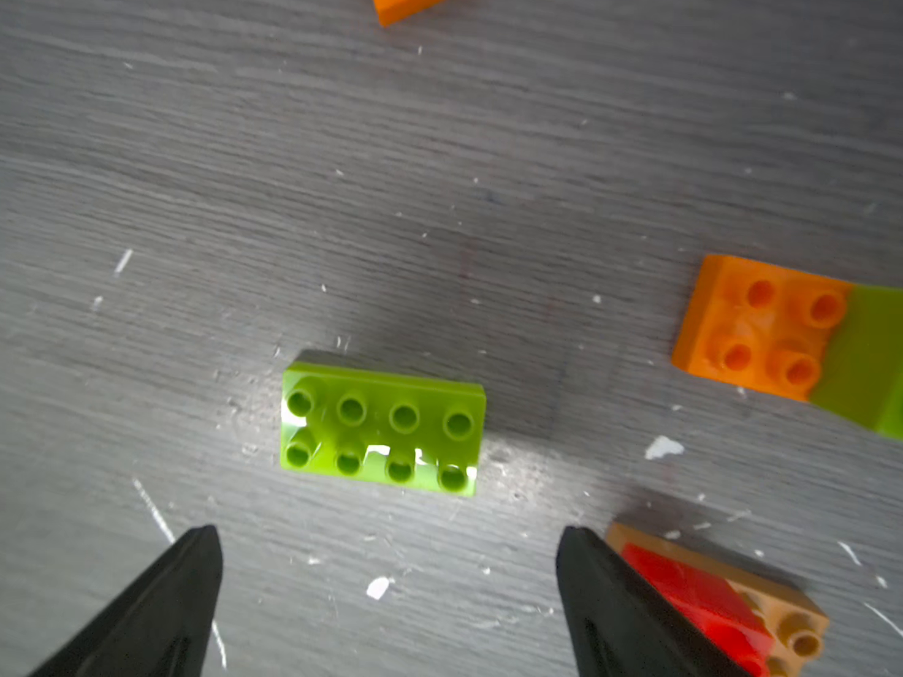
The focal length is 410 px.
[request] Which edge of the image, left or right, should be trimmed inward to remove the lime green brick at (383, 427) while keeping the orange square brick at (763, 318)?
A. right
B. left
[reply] B.
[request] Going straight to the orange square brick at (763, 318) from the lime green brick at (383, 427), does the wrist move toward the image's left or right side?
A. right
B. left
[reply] A.
